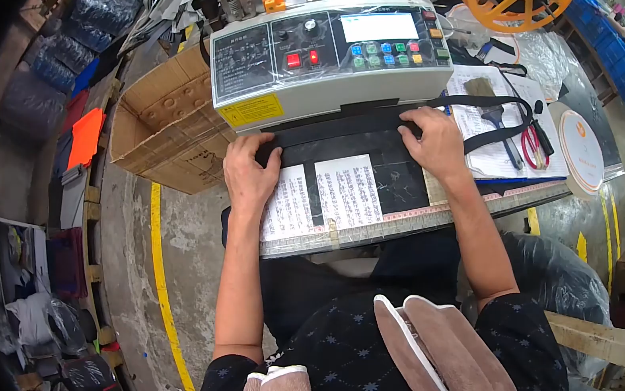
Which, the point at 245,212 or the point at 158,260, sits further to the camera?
the point at 158,260

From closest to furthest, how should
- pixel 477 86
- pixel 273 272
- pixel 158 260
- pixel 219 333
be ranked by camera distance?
pixel 219 333 < pixel 477 86 < pixel 273 272 < pixel 158 260

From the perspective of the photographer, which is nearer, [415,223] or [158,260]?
[415,223]

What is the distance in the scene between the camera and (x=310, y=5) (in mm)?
324

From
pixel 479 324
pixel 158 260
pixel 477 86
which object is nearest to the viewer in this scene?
pixel 479 324

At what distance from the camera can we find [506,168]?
0.374m

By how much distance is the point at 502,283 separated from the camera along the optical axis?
11.80 inches

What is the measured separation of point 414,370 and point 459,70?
0.581m

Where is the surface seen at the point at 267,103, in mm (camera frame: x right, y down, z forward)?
(-76, -149, 374)

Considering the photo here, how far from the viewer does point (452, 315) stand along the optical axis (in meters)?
0.267

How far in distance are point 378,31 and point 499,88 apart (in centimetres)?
32.4

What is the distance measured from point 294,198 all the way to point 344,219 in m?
0.096

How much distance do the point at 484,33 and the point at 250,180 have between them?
68.0cm

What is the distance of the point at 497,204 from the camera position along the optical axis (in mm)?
377

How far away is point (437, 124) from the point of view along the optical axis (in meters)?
0.345

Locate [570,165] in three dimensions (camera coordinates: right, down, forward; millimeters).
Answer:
(648, -87, 351)

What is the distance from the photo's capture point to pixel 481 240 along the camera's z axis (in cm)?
32.6

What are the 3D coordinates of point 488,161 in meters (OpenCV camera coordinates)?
(0.337, -0.070, 0.382)

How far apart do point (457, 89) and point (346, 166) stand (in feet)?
1.005

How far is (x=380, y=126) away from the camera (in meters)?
0.437

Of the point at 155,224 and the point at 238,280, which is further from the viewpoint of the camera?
the point at 155,224

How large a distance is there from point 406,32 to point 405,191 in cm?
28.1

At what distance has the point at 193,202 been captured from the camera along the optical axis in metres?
1.246
